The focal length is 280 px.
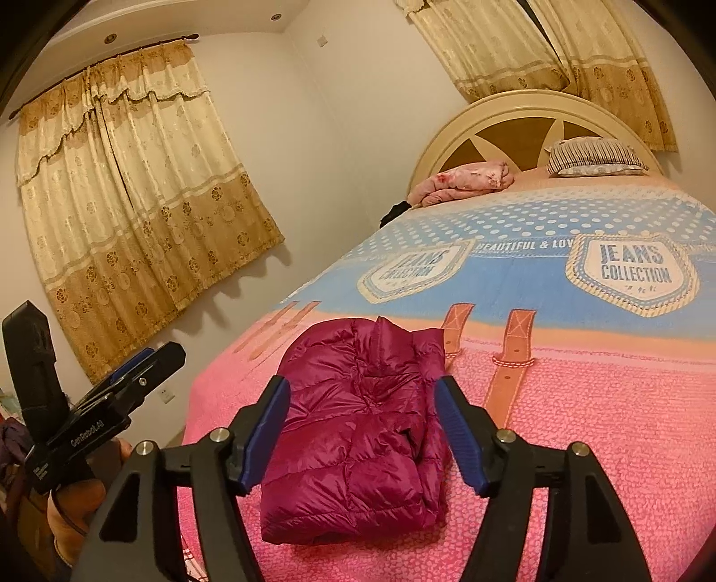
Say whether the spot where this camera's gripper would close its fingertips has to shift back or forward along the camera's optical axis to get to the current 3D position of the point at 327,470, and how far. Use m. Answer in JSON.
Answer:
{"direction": "forward", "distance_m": 0.093}

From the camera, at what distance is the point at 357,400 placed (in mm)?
277

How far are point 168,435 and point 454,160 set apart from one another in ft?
8.44

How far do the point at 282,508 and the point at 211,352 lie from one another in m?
1.50

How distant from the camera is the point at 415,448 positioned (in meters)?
0.21

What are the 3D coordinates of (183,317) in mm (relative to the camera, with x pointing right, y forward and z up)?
(-1011, 1342, -53)

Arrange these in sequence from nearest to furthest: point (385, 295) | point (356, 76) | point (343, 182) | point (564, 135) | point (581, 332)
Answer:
point (581, 332) → point (385, 295) → point (564, 135) → point (356, 76) → point (343, 182)

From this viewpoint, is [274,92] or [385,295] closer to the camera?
[385,295]

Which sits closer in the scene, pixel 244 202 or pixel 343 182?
pixel 244 202

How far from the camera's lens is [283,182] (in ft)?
5.82

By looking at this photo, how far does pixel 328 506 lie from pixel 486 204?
3.893 ft

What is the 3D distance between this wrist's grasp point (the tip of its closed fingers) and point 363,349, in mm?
199

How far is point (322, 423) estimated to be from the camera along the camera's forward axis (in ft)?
0.86

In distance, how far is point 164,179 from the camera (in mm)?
1153

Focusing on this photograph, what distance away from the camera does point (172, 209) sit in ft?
3.98

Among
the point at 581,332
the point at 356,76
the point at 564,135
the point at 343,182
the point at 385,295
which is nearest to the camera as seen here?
the point at 581,332

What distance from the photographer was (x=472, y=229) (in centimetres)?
83.9

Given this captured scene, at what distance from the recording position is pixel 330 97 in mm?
1849

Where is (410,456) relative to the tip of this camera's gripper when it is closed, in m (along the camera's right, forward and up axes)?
(0.041, 0.074, -0.088)

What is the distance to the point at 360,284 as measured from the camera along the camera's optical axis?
32.09 inches

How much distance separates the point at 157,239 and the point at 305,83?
1878 millimetres

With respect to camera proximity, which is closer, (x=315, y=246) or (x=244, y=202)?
(x=244, y=202)

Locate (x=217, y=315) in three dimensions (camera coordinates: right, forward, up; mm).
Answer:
(-857, 1493, -45)

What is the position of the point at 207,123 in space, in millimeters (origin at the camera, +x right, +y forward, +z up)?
(-978, 1267, 1188)

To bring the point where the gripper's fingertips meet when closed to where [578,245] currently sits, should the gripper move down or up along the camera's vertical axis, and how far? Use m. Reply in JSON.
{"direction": "up", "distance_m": 0.189}

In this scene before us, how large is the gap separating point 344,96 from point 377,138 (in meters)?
0.49

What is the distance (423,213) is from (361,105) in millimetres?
1283
